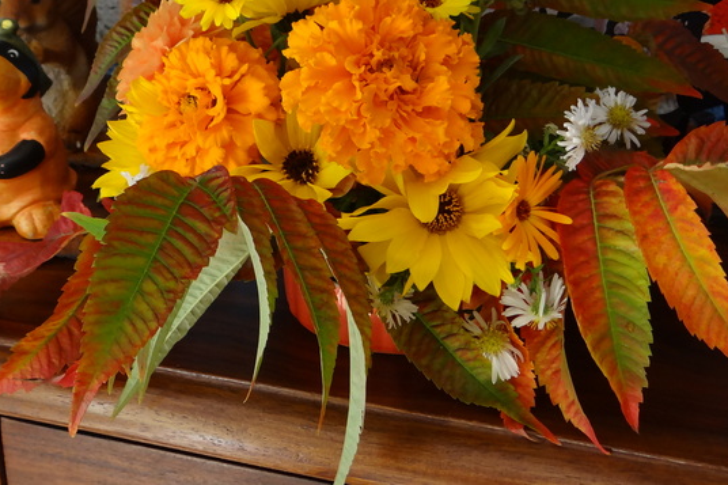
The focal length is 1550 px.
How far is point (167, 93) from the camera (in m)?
0.55
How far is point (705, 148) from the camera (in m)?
0.55
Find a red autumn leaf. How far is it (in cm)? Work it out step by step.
Location: (607, 287)
Endpoints: (583, 181), (637, 428)
Size in the image = √((637 − 583)² + (428 − 181)²) = 253 px
Actual size ≈ 8.7 cm
Depth = focal length × actual size ÷ size in the image = 1550 × 8.7 ÷ 253 = 53.3 cm
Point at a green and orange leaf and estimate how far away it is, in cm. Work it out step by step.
Location: (146, 268)
Endpoints: (69, 425), (216, 167)
Size in the image = √((216 − 69)² + (425 − 167)²) = 297 px
Actual size ≈ 9.3 cm
Depth = focal length × actual size ÷ size in the image = 1550 × 9.3 ÷ 297 = 48.5 cm
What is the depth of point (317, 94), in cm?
51.7
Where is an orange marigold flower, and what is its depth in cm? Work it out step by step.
Location: (385, 84)
Endpoints: (300, 21), (474, 148)
Size in the image = √((474 − 300)² + (148 − 21)²) = 215 px
Actual size ≈ 7.2 cm
Depth = focal length × actual size ÷ size in the image = 1550 × 7.2 ÷ 215 = 51.9 cm
